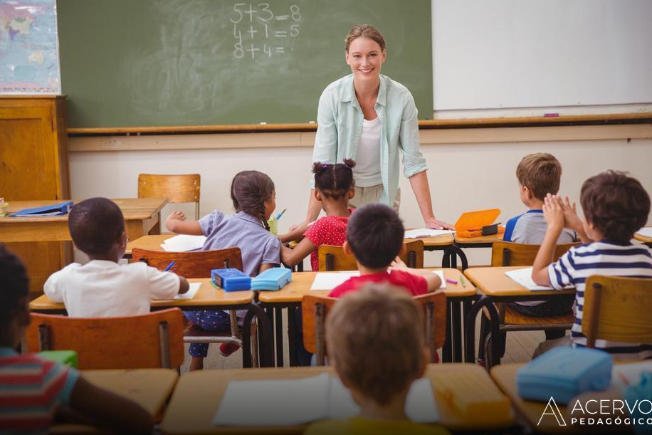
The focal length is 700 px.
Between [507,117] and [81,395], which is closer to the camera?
[81,395]

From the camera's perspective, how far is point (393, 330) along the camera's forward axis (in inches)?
50.2

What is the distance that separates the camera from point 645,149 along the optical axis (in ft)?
17.9

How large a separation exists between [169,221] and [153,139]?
2440 millimetres

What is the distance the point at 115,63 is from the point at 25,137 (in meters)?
0.89

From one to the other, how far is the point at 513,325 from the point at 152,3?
3896 millimetres

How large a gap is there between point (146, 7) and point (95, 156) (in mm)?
1238

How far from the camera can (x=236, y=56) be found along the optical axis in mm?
5408

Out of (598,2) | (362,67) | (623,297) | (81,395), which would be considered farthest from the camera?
(598,2)

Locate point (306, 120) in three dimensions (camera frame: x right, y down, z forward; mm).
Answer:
(-153, -758, 5467)

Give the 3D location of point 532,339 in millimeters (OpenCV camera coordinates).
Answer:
(1226, 726, 4129)

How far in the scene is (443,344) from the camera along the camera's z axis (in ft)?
7.28

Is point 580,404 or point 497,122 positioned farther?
point 497,122

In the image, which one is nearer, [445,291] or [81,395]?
[81,395]

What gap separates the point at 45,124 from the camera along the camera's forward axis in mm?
5247

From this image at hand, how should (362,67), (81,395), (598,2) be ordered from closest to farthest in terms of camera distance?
(81,395) → (362,67) → (598,2)

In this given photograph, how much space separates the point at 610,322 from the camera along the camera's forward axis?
213 cm

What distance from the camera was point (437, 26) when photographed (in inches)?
210

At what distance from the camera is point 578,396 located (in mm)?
1457

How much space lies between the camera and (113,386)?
163 centimetres

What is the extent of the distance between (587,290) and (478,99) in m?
3.49

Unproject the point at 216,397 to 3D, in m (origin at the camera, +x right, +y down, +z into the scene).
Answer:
(-0.25, 0.40, 1.56)

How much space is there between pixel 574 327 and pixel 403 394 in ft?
3.83
